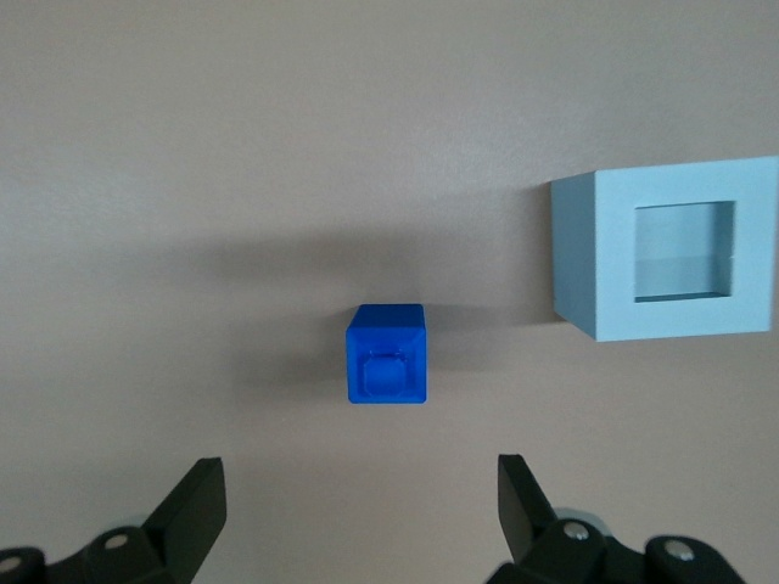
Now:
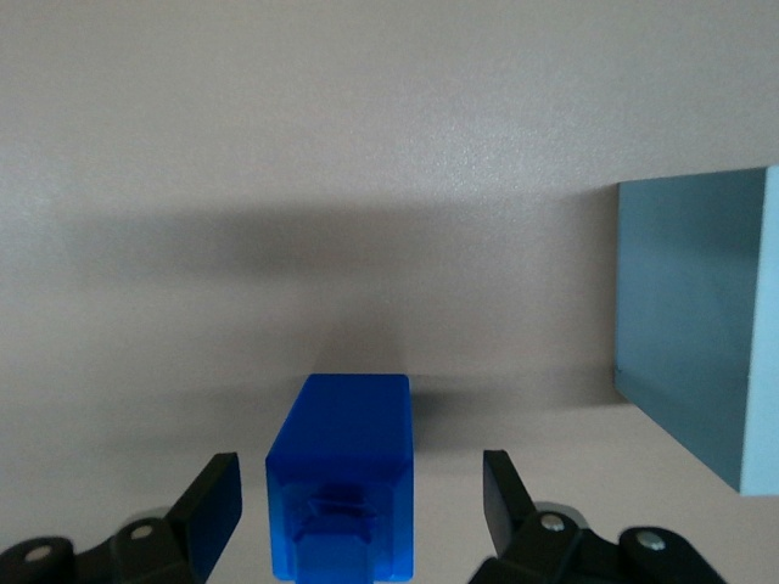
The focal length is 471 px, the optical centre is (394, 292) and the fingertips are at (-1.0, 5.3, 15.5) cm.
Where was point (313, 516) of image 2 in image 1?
[373, 358]
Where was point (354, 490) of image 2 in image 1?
[395, 346]
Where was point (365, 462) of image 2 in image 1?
[400, 330]
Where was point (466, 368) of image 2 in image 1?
[459, 298]
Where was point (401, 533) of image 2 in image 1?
[419, 371]
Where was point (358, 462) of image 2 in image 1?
[397, 331]
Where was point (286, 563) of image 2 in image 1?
[357, 383]
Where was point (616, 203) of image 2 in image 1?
[549, 194]
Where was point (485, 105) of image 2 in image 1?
[467, 135]
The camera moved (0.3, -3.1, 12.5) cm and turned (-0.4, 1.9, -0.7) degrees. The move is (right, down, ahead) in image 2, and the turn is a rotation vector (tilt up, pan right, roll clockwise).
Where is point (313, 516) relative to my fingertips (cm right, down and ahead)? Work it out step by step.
In image 1: (373, 358)
Lens distortion: small
With the camera's turn undone = (373, 358) rotated by (0.4, -1.9, 0.7) degrees = (357, 354)
Disparity in y = 354 − 516 = -162 px
Pixels from centre = 354 − 292 = 62 px
Depth = (focal length × move down − pixels from centre × move ahead) / disparity = (471 × (-3.1) − 62 × 12.5) / (-162) = (-1460.1 − 775) / (-162) = -2235.1 / (-162) = 13.8 cm
Right of the camera = (x − centre x) × depth / focal length = (313 − 394) × 13.8 / 471 = -2.4 cm
Down from the camera = (y − centre y) × depth / focal length = (516 − 292) × 13.8 / 471 = 6.6 cm
Offset = (right, down, depth) − fingertips = (-2.4, 6.6, 13.8) − (-1.0, 5.3, 15.5) = (-1.4, 1.3, -1.7) cm
Would the fingertips close on that exact spot? maybe
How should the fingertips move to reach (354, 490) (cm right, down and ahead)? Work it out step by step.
In image 1: (395, 346)
Lens distortion: small
With the camera's turn undone = (395, 346) rotated by (0.4, -1.9, 0.7) degrees = (379, 343)
Disparity in y = 343 − 490 = -147 px
Pixels from centre = 343 − 292 = 51 px
Depth = (focal length × move down − pixels from centre × move ahead) / disparity = (471 × (-3.1) − 51 × 12.5) / (-147) = (-1460.1 − 637.5) / (-147) = -2097.6 / (-147) = 14.3 cm
Right of the camera = (x − centre x) × depth / focal length = (354 − 394) × 14.3 / 471 = -1.2 cm
Down from the camera = (y − centre y) × depth / focal length = (490 − 292) × 14.3 / 471 = 6.0 cm
Offset = (right, down, depth) − fingertips = (-1.2, 6.0, 14.3) − (-1.0, 5.3, 15.5) = (-0.2, 0.7, -1.2) cm
Would the fingertips close on that exact spot? yes
